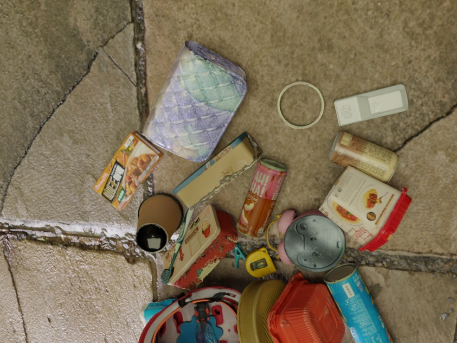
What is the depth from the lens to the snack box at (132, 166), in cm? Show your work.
Edges: (148, 140), (106, 199)
Real size across the view ≈ 14.6 cm
Size in pixels = √((148 − 106)² + (199 − 140)²) = 72 px
Focal length ≈ 500 px
Distance = focal length × real size ÷ size in pixels = 500 × 14.6 ÷ 72 = 101.4 cm
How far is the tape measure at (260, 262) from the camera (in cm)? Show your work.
Edges: (253, 251), (264, 276)
Real size across the view ≈ 5.7 cm
Size in pixels = √((264 − 253)² + (276 − 251)²) = 27 px
Distance = focal length × real size ÷ size in pixels = 500 × 5.7 ÷ 27 = 105.6 cm
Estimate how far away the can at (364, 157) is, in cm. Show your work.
Edges: (332, 143), (395, 169)
Real size across the view ≈ 12.1 cm
Size in pixels = √((395 − 332)² + (169 − 143)²) = 68 px
Distance = focal length × real size ÷ size in pixels = 500 × 12.1 ÷ 68 = 89.0 cm
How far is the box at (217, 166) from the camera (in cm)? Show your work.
Edges: (181, 203), (256, 143)
Real size across the view ≈ 18.1 cm
Size in pixels = √((256 − 181)² + (203 − 143)²) = 96 px
Distance = focal length × real size ÷ size in pixels = 500 × 18.1 ÷ 96 = 94.3 cm
